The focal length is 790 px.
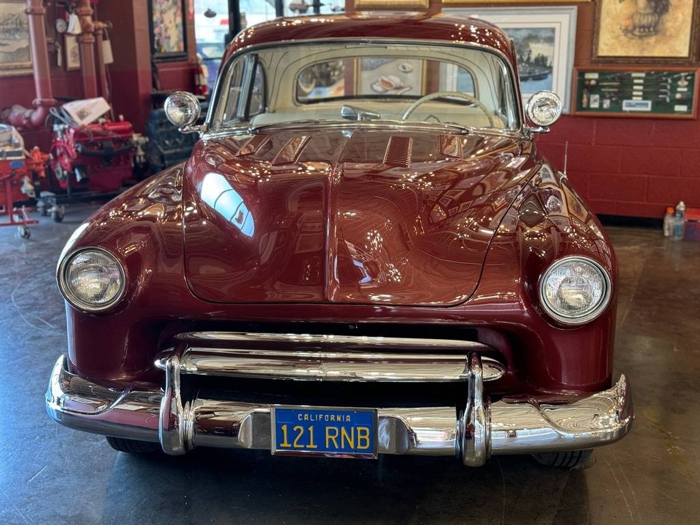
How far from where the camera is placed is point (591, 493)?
2.65 metres

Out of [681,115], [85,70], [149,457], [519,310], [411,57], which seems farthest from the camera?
[85,70]

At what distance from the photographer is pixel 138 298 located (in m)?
2.36

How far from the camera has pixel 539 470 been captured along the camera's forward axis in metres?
2.81

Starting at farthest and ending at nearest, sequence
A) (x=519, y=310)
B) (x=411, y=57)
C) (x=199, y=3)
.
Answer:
(x=199, y=3) → (x=411, y=57) → (x=519, y=310)

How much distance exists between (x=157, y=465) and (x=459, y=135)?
1747 millimetres

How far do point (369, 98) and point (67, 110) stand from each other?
154 inches

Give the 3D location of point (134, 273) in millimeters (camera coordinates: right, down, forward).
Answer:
(-652, 34, 2377)

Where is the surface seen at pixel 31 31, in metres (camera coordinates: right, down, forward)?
(-2.93, -2.13, 7.24)

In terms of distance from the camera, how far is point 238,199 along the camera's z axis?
261cm

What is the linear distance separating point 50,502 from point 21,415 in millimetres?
765

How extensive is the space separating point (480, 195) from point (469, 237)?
0.26 metres

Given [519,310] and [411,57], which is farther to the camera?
[411,57]

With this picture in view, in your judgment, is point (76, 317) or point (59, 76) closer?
point (76, 317)

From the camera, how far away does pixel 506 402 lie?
88.5 inches

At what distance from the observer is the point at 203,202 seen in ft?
8.81

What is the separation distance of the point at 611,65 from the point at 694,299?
2644 mm

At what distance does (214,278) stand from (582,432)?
3.81 ft

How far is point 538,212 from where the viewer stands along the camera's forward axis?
8.34ft

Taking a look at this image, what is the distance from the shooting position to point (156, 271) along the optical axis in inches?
94.1

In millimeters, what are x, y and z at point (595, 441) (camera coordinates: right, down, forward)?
(694, 508, 2229)

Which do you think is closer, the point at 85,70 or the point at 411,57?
the point at 411,57

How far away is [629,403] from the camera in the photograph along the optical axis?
237 cm
